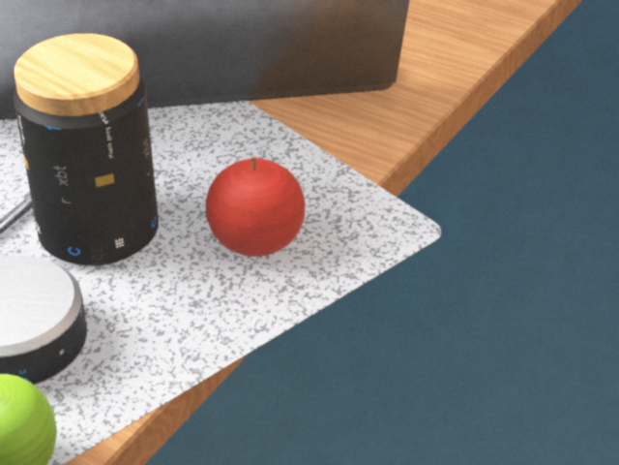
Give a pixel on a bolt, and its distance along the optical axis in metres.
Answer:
[15,213], 0.831 metres

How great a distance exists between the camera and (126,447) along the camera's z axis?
2.257ft

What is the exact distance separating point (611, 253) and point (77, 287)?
1256 millimetres

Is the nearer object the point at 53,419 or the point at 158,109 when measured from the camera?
the point at 53,419

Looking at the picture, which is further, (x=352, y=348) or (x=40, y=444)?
(x=352, y=348)

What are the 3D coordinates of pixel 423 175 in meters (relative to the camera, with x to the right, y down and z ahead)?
(0.179, -0.089, 2.004)

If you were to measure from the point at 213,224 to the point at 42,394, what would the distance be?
0.577ft

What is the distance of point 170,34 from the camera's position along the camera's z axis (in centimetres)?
87.4

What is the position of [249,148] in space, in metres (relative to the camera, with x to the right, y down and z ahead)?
(-0.043, -0.059, 0.902)

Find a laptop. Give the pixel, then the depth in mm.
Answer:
(222, 45), 892 mm

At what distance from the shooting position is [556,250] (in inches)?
73.21

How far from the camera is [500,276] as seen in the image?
5.953ft

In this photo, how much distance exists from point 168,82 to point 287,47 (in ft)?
0.298

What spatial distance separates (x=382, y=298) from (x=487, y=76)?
2.708 feet

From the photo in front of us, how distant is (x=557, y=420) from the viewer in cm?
159.9

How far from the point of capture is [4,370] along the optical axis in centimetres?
70.3

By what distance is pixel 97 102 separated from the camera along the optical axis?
2.383 feet

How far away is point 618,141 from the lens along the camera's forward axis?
6.806ft

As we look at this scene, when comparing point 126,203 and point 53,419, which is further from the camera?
point 126,203
